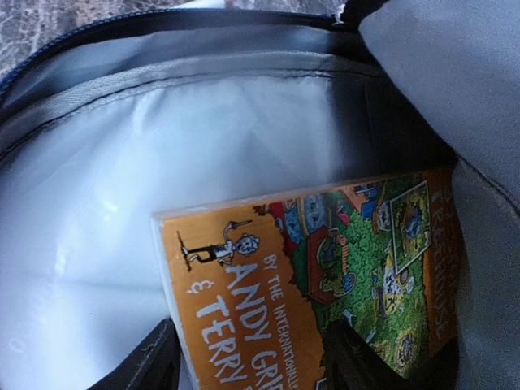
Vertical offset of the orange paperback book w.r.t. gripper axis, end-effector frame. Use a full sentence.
Aligning the fingers with the orange paperback book, as seen in the wrist camera, takes a vertical move of 26 millimetres up.

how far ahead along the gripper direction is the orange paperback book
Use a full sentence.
The remaining forward travel before the fingers are even with the orange paperback book is 7 millimetres.

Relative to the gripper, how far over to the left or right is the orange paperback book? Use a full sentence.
The lateral offset of the orange paperback book from the gripper fingertips is 4 millimetres to the right.

